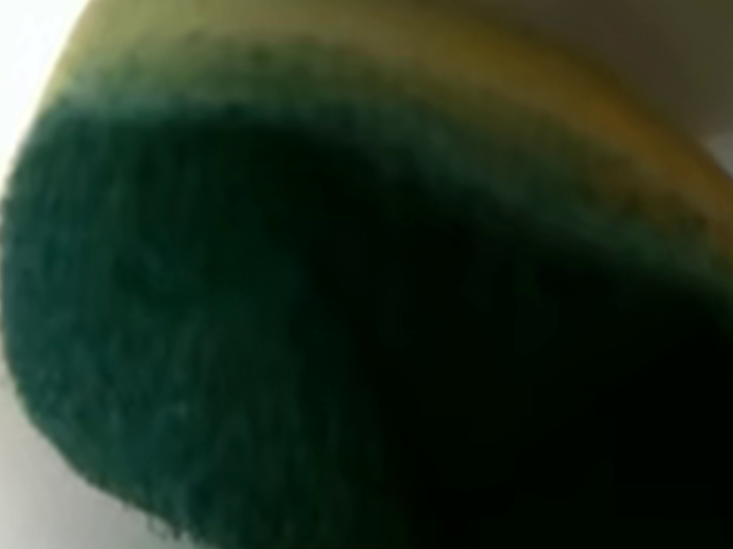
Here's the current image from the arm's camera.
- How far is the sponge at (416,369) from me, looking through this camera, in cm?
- That's 8.3 cm.
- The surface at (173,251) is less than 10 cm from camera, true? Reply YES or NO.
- YES
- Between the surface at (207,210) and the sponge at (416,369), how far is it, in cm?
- Close to 2.1 cm.
